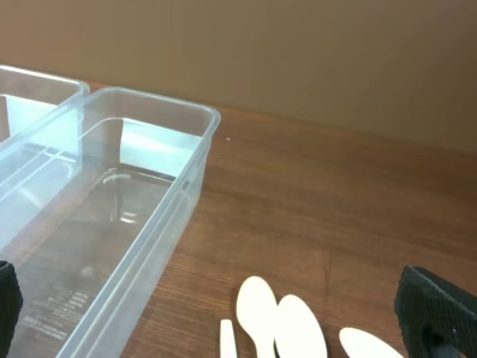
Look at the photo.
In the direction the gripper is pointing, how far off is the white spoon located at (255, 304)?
15.2 cm.
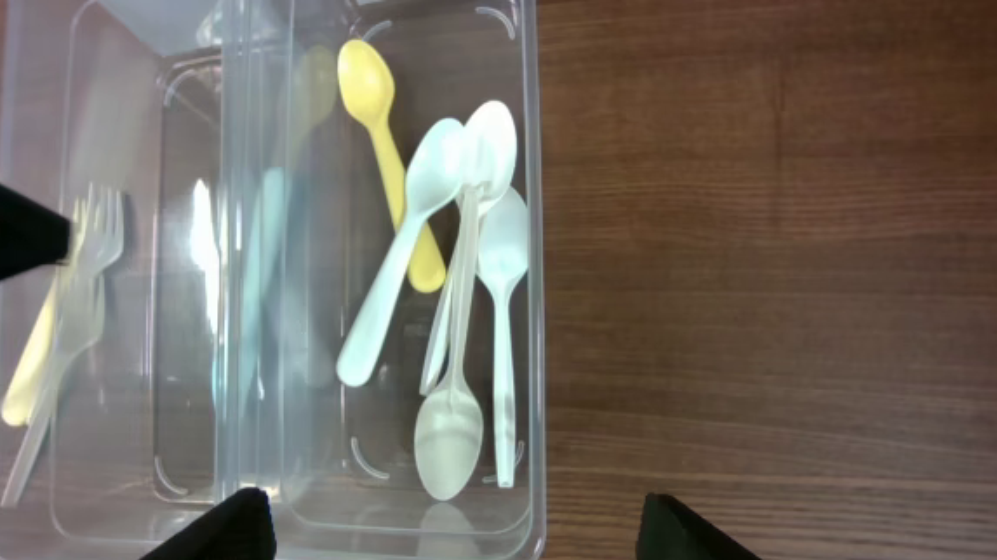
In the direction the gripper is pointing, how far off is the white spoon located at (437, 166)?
24.5 cm.
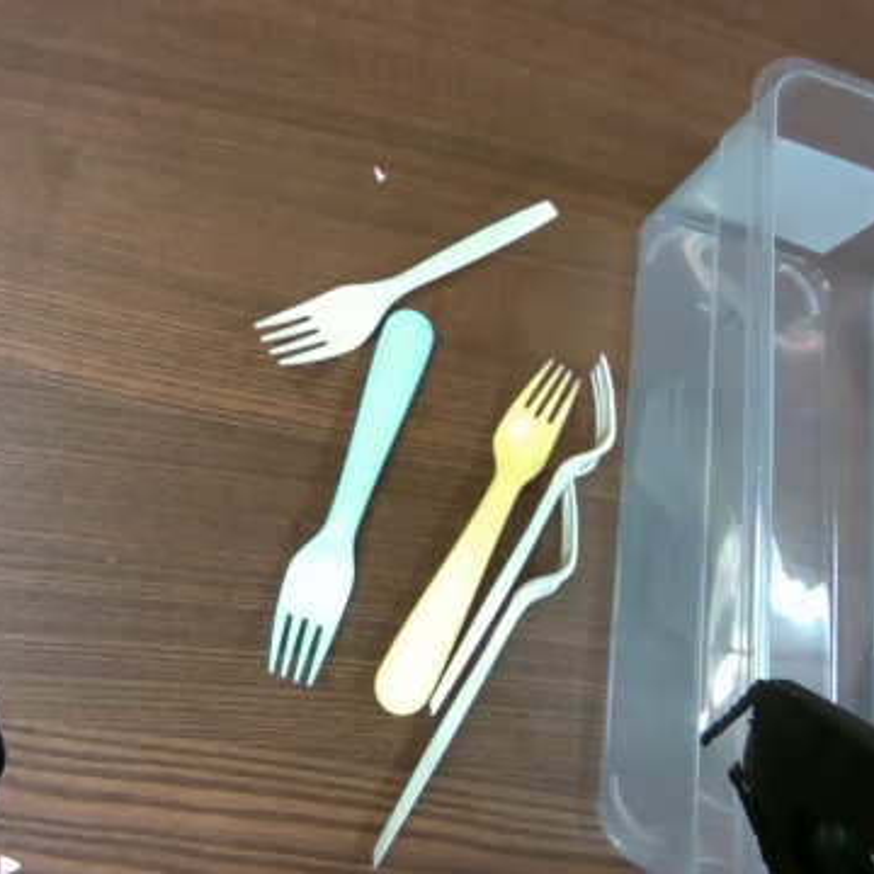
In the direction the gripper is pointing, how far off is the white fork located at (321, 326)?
24.3 cm.
